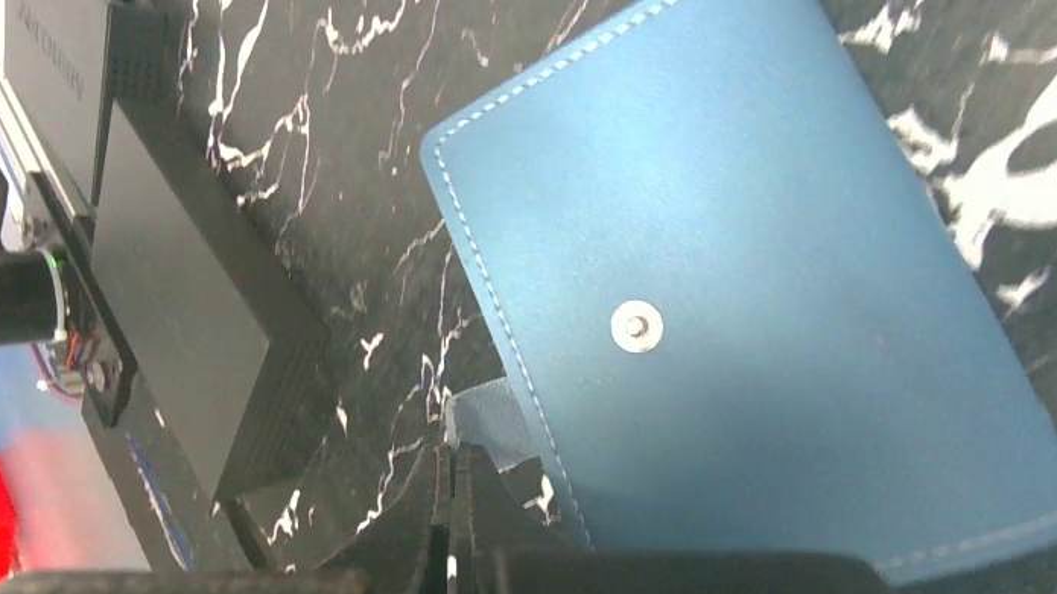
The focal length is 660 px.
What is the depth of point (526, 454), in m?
0.144
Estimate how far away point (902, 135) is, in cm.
11.6
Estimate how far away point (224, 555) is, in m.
0.345
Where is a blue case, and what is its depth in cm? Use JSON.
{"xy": [676, 173], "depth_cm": 11.1}
